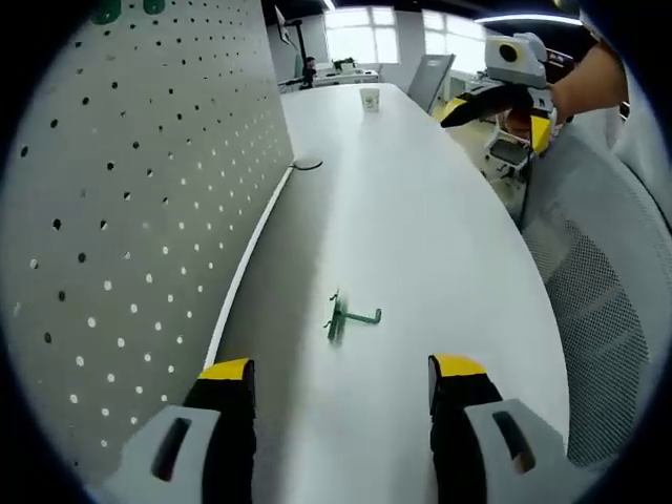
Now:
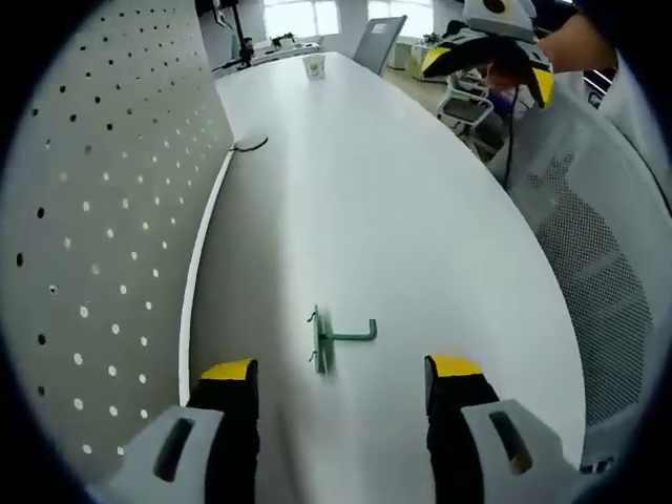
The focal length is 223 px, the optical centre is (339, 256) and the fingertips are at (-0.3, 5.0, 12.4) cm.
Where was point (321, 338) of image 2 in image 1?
[337, 313]
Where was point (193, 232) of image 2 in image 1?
[244, 240]
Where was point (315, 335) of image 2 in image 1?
[333, 310]
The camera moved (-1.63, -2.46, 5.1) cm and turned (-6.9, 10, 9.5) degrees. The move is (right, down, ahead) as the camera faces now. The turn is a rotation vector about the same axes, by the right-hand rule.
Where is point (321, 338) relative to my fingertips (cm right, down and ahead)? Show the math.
In image 1: (337, 313)
Lens distortion: small
With the camera's turn undone = (337, 313) rotated by (6.9, -10, -9.5) degrees = (305, 288)
Shift in y = 288 - 338 = -50 px
Pixels from centre = 288 - 256 = 32 px
Depth = (focal length * move down - pixels from centre * move ahead) / shift = (223 * (-2.46) - 32 * 5.1) / (-50) = (-548.58 - 163.2) / (-50) = -711.78 / (-50) = 14.2 cm
Right of the camera: about -1.2 cm
Down from the camera: about 5.4 cm
Offset = (right, down, depth) - fingertips = (-1.2, 5.4, 14.2) - (-0.3, 5.0, 12.4) = (-0.9, 0.4, 1.8) cm
Would closing now pinch that exact spot? no
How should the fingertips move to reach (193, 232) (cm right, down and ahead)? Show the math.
In image 1: (244, 240)
Lens distortion: too large to triangulate
Estimated depth: about 18.4 cm
Right of the camera: about -14.3 cm
Down from the camera: about -2.4 cm
Offset = (right, down, depth) - fingertips = (-14.3, -2.4, 18.4) - (-0.3, 5.0, 12.4) = (-14.0, -7.4, 6.0) cm
Would closing now pinch that exact spot? no
